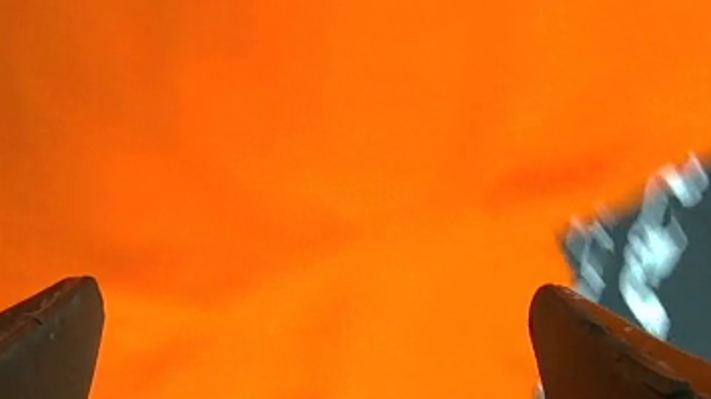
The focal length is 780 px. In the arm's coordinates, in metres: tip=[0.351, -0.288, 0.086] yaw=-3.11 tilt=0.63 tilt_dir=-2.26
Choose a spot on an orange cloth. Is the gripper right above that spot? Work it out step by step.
Orange cloth: at (257, 19)
Where the gripper would land: (203, 177)
Error right in the image ≈ 0.016 m
Error up in the image ≈ 0.041 m
Image right, in the arm's axes = (cos(yaw), sin(yaw)) = (cos(-3.11), sin(-3.11)) = (-1.000, -0.032)
Image up, in the arm's axes = (-sin(yaw), cos(yaw)) = (0.032, -1.000)
Move = error right × image right + error up × image up = 0.016 × (-1.000, -0.032) + 0.041 × (0.032, -1.000) = (-0.015, -0.042) m
New position = tip + move = (0.351, -0.288) + (-0.015, -0.042) = (0.336, -0.330) m
Distance to move = √((-0.015)² + (-0.042)²) = 0.045 m
Lined up (within 0.02 m)? 0.045 ≥ 0.02, so no
